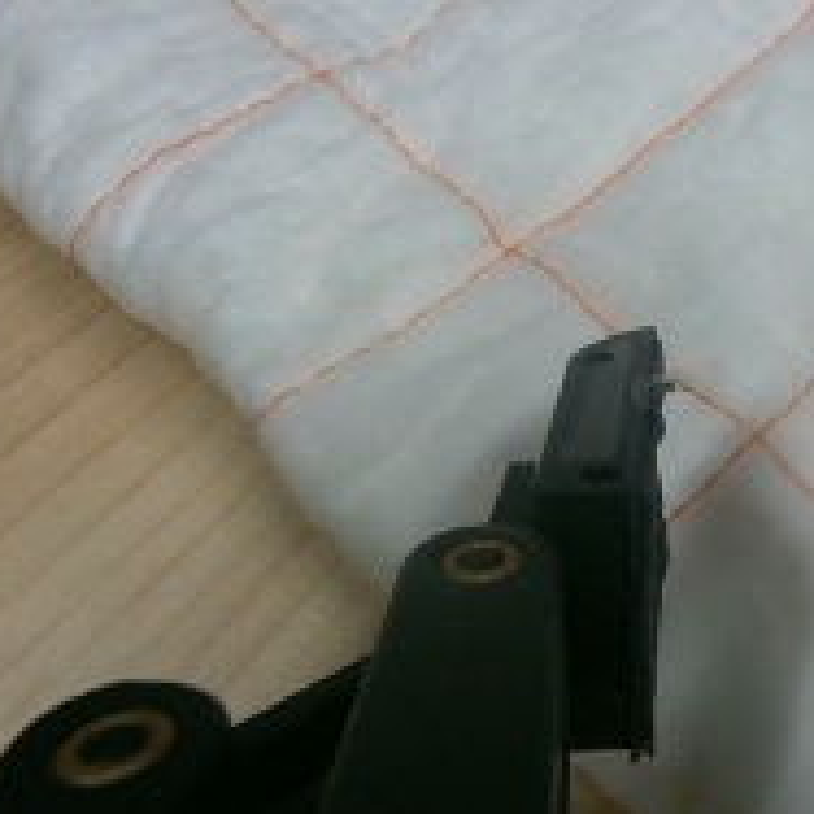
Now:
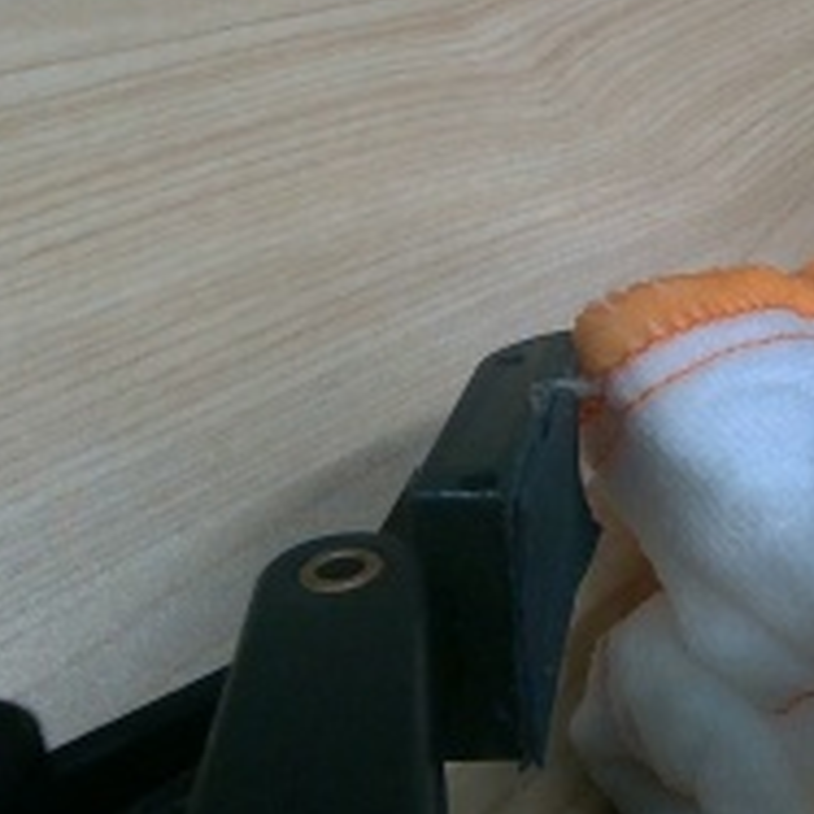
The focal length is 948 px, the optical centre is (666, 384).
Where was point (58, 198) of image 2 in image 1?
out of view
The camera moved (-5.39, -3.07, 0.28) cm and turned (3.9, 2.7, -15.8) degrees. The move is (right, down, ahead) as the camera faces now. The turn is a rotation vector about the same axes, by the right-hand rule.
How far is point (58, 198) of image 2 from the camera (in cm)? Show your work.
In image 1: out of view, so can't triangulate
Depth ≈ 13.6 cm
